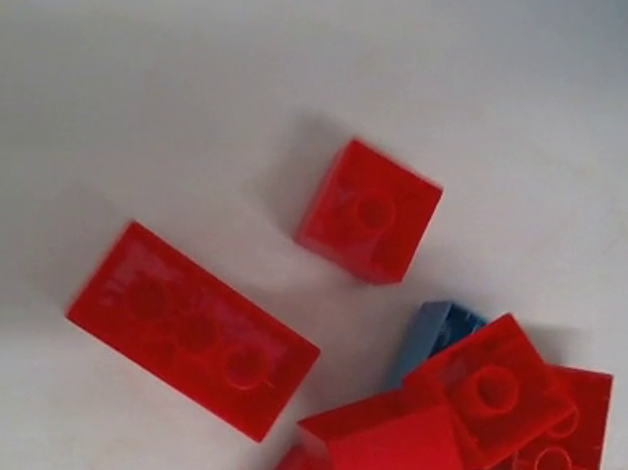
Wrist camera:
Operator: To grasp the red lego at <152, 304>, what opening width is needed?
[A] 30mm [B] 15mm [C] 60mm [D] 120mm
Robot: [A] 30mm
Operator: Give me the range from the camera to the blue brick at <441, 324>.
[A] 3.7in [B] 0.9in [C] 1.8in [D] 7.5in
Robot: [D] 7.5in
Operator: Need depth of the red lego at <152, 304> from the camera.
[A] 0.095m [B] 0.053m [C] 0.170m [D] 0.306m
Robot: [C] 0.170m
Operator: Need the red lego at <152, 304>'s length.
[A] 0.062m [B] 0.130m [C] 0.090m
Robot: [A] 0.062m
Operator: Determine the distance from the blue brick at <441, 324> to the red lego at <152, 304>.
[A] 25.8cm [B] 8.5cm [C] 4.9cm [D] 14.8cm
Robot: [B] 8.5cm
